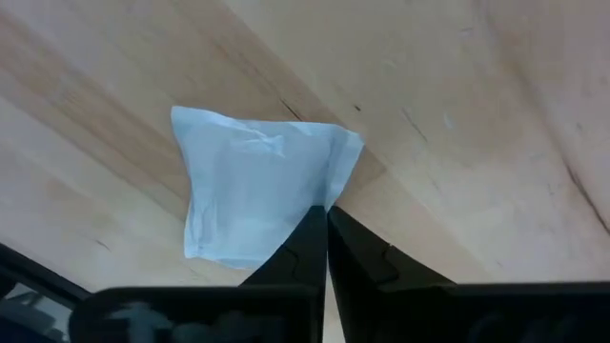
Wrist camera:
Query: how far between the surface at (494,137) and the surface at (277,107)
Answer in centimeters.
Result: Around 5.6 cm.
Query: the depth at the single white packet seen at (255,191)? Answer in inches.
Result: Around 3.8 in.
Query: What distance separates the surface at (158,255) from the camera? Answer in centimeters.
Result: Around 11.1 cm.
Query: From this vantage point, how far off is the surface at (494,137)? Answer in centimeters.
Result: Around 7.9 cm.
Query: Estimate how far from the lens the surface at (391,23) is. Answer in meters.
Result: Around 0.067 m.
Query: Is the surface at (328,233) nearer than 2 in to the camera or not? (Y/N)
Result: N.
